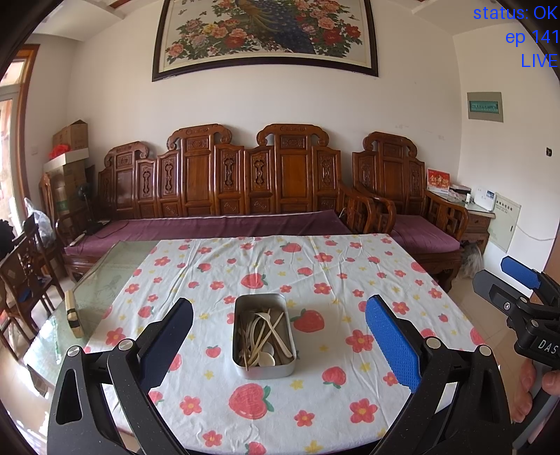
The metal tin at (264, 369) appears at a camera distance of 33.8 cm.
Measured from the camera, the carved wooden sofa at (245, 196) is 149.8 cm away.
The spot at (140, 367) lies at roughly 5.7 cm from the camera.
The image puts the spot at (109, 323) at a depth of 43.1 cm.
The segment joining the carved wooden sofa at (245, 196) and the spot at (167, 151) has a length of 72.4 cm.
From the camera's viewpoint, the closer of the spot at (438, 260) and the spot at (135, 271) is the spot at (135, 271).
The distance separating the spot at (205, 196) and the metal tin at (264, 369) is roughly 137.5 cm.
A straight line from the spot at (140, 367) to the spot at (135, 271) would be 78.6 cm long.
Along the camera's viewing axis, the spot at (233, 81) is 125.1 cm out.
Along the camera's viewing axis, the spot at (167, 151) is 139.8 cm out.
